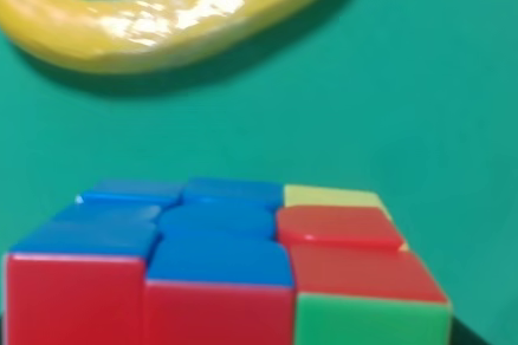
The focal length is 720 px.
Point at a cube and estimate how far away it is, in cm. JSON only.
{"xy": [373, 313], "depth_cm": 8.7}
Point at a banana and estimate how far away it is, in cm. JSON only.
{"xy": [186, 21], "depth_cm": 28.0}
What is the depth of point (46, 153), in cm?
33.6
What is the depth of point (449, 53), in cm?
30.7
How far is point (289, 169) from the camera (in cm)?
32.1
